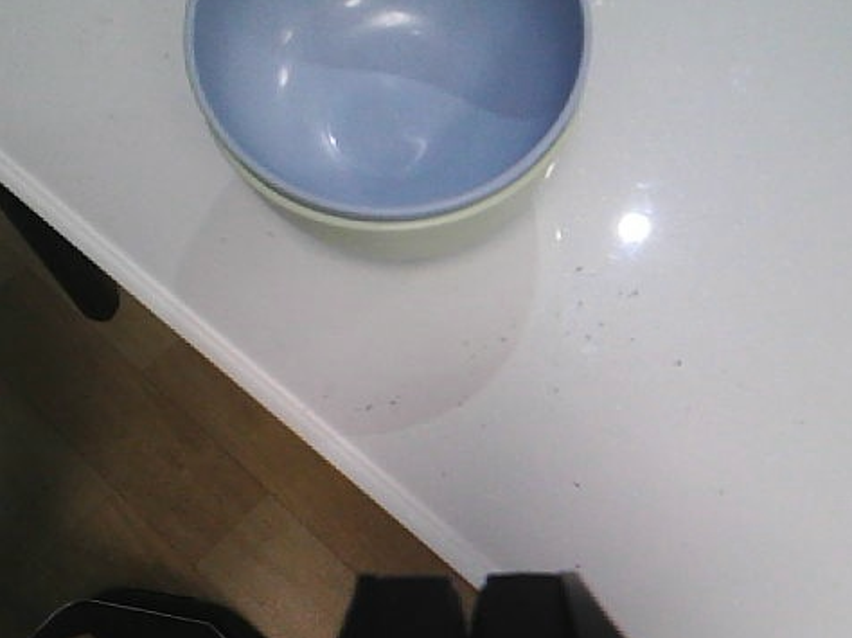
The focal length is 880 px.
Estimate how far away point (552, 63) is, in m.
0.322
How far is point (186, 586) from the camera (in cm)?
119.1
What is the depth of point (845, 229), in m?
0.360
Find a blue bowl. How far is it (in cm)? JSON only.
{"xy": [369, 105], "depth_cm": 36.2}
